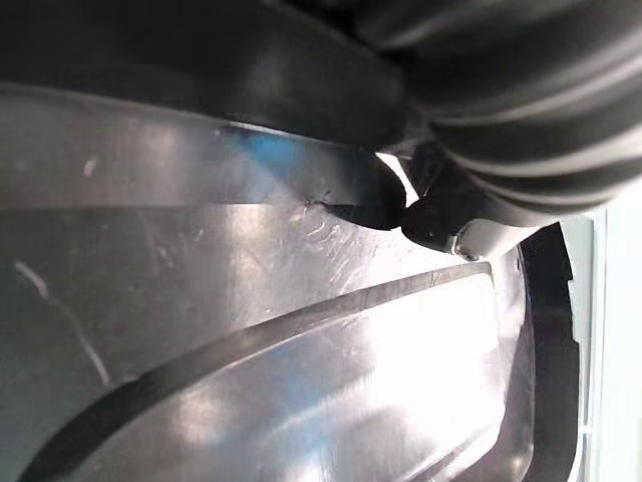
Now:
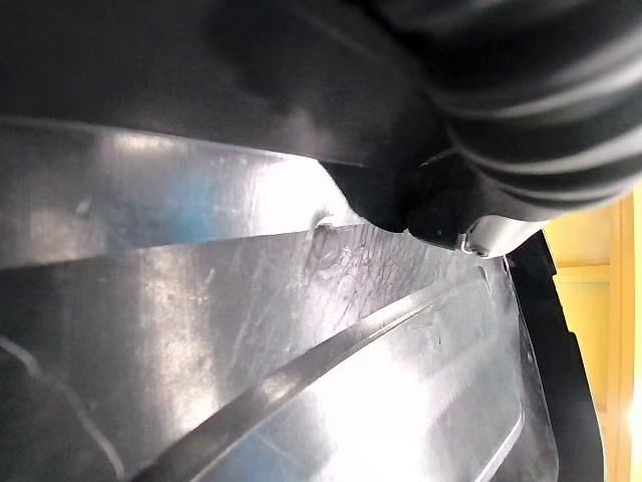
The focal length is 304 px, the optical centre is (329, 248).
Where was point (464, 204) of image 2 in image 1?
on the gripper
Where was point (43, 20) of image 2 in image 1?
on the gripper
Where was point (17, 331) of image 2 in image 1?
on the gripper
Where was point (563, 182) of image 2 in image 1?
on the gripper
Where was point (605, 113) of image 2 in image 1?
on the gripper
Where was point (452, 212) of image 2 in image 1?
on the gripper
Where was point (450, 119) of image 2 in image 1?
on the gripper
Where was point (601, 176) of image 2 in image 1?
on the gripper
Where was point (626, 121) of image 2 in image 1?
on the gripper
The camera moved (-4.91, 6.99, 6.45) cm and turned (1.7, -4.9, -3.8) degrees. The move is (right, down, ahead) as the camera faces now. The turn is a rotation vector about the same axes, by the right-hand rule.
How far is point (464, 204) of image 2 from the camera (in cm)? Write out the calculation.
Match in image 1: it moves with the camera, so can't triangulate
Depth by eye ≈ 10.0 cm
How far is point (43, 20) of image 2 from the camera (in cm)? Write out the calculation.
Match in image 1: it moves with the camera, so can't triangulate
Depth by eye ≈ 3.5 cm
